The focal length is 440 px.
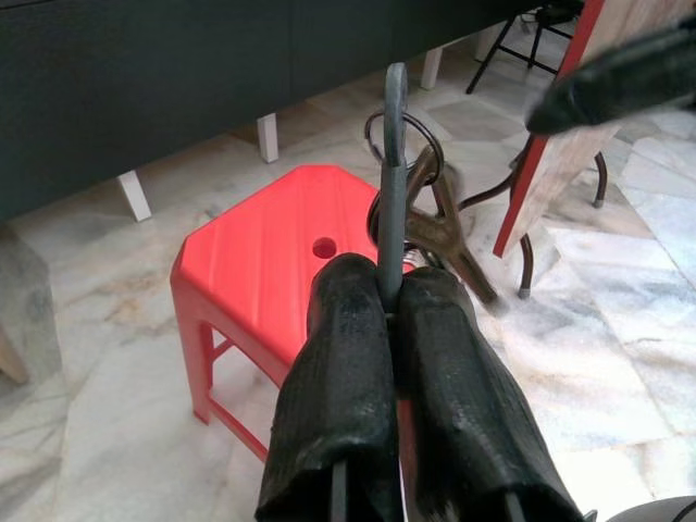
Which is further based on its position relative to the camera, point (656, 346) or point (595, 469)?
point (656, 346)

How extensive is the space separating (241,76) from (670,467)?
1.157m

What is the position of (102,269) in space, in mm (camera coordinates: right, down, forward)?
(-579, 19, 1025)

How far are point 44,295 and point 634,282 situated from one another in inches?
55.38

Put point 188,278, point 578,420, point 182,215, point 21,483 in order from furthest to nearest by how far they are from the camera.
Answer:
point 182,215 > point 578,420 > point 21,483 > point 188,278

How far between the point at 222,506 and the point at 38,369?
0.462m

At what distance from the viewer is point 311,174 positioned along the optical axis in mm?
607

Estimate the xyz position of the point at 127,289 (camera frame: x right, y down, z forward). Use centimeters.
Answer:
(-50.3, 6.5, 99.1)

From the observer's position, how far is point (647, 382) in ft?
3.064

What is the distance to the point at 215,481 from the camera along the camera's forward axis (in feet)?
2.462

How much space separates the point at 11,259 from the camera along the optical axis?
1026mm

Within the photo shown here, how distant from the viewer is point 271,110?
1088mm

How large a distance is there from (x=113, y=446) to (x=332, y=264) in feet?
2.837

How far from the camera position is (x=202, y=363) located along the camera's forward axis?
63.4 centimetres

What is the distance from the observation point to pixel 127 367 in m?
0.874

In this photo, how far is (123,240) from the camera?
1088 mm

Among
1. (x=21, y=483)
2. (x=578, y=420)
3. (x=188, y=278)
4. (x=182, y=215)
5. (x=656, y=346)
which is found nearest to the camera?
(x=188, y=278)

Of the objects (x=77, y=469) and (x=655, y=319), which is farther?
(x=655, y=319)

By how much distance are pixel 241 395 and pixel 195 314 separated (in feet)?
1.261

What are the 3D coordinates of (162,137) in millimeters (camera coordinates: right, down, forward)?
(-395, -258, 920)

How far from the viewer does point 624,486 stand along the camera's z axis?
0.792 metres

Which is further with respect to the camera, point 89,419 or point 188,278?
point 89,419

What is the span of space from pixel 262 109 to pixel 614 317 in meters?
0.979
